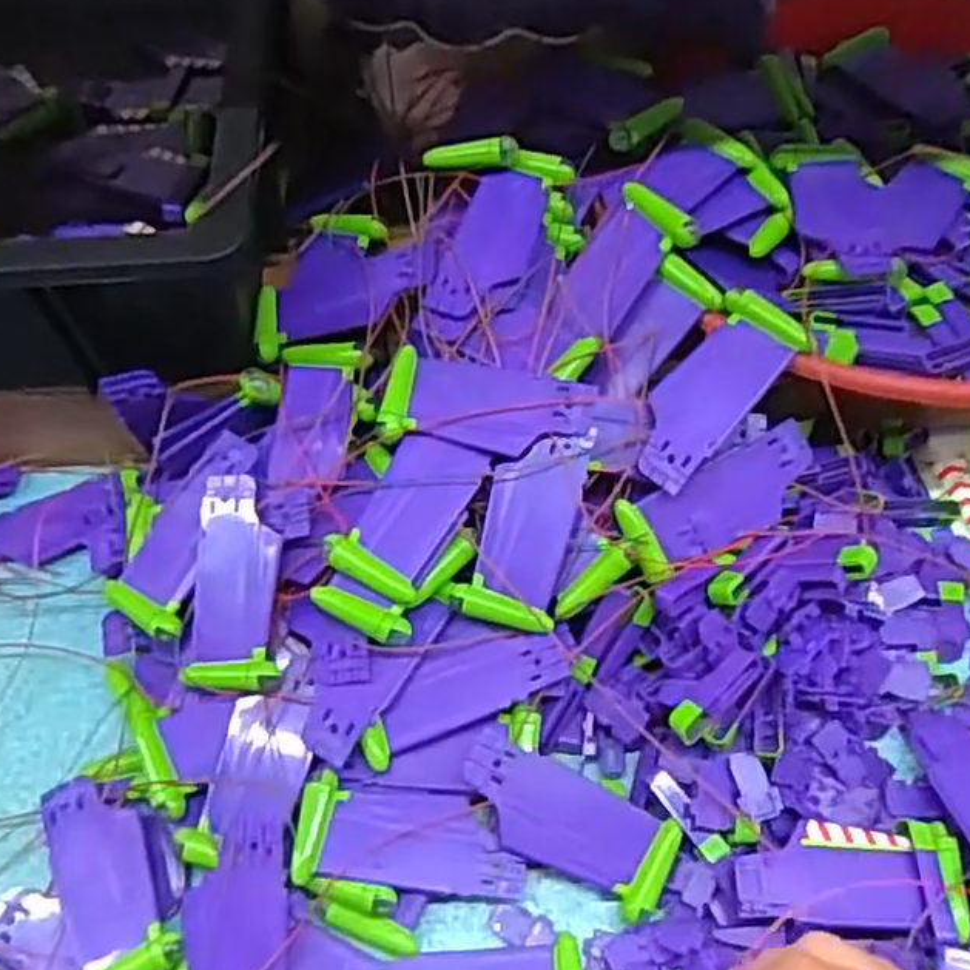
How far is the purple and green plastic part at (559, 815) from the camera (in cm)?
37.9
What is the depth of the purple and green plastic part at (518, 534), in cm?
39.6
